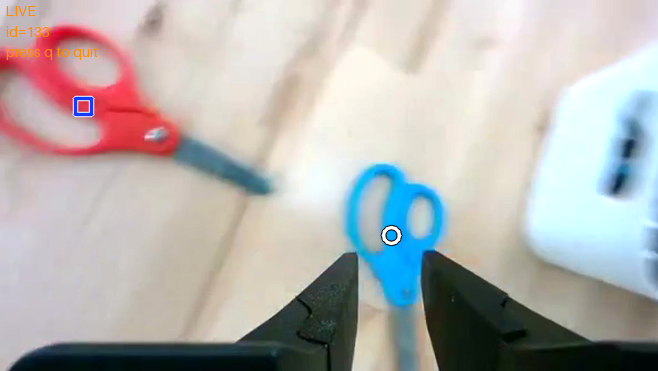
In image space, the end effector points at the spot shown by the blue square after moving up.
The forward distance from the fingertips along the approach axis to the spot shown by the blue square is 61 mm.
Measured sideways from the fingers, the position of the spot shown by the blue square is 129 mm left.
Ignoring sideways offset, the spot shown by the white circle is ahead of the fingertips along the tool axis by 86 mm.
